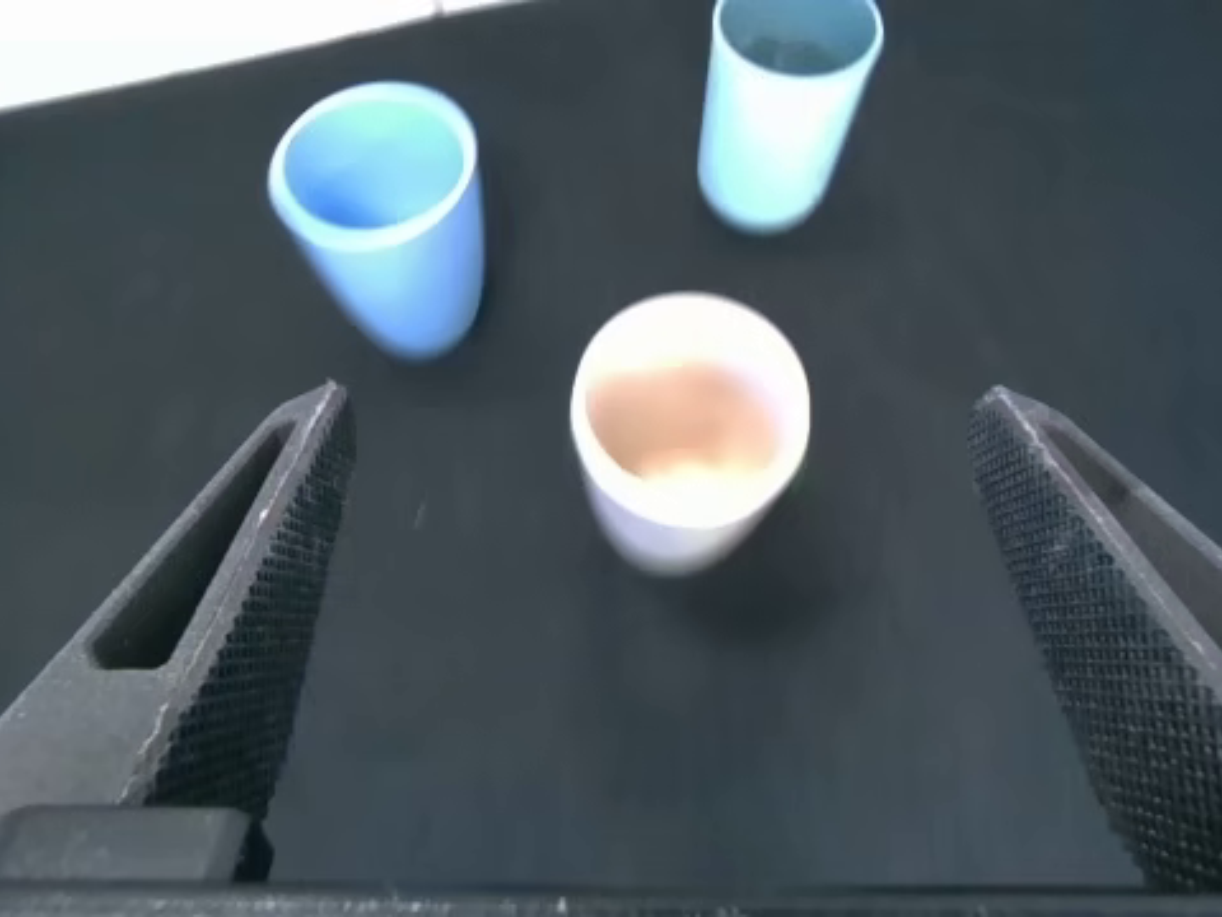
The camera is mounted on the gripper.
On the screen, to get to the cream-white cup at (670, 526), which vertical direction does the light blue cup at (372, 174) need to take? Down
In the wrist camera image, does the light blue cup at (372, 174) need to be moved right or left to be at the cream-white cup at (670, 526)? Right
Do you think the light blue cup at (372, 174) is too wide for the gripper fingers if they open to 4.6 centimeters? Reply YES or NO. YES
